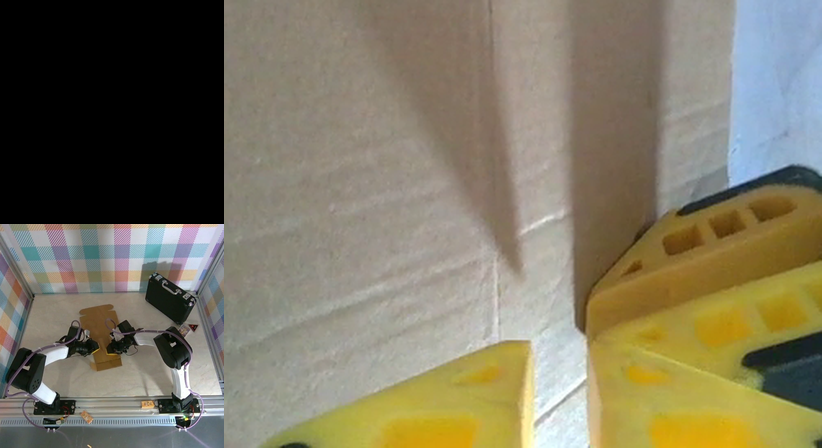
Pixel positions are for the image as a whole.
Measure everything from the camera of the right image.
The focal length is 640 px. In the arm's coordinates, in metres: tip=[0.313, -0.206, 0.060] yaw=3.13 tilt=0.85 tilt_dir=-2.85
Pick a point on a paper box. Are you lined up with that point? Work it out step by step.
Paper box: pixel (402, 66)
Spot straight below the gripper: (396, 287)
Offset right in the picture ≈ 0.004 m
Offset up in the picture ≈ 0.041 m
Picture right, in the arm's axes = (cos(yaw), sin(yaw)) = (cos(3.13), sin(3.13)) = (-1.000, 0.012)
Picture up, in the arm's axes = (-sin(yaw), cos(yaw)) = (-0.012, -1.000)
Move = offset right × picture right + offset up × picture up = 0.004 × (-1.000, 0.012) + 0.041 × (-0.012, -1.000) = (-0.004, -0.041) m
Target = tip + move = (0.313, -0.206) + (-0.004, -0.041) = (0.309, -0.247) m
Distance to move = √((-0.004)² + (-0.041)²) = 0.041 m
Lined up (within 0.02 m)? 0.041 ≥ 0.02, so no
